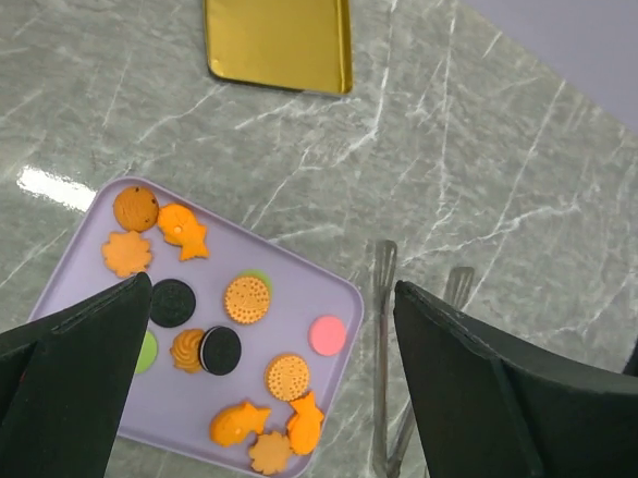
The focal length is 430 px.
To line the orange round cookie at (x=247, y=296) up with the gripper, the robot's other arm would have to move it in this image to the right.
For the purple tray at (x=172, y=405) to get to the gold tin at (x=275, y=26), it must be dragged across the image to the right.
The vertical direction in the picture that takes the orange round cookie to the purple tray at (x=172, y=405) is down.
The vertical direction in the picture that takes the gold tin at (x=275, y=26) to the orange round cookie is down.
